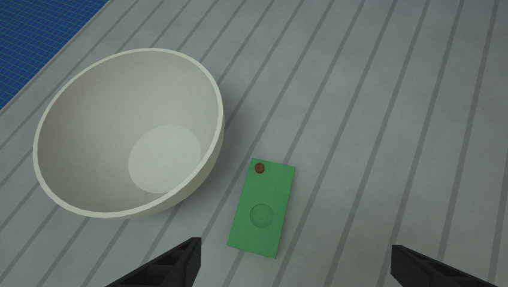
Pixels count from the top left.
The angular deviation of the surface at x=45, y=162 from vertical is 4 deg.
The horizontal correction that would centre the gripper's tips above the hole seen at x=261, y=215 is 53 millimetres.
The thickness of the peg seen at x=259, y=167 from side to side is 11 millimetres.
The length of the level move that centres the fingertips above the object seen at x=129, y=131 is 187 millimetres.
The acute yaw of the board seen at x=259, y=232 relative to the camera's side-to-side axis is 75 deg.
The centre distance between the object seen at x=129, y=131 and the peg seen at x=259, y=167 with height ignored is 118 millimetres.
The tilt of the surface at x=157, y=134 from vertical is 90 deg.
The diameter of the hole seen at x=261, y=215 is 25 millimetres.
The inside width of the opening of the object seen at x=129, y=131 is 169 millimetres.
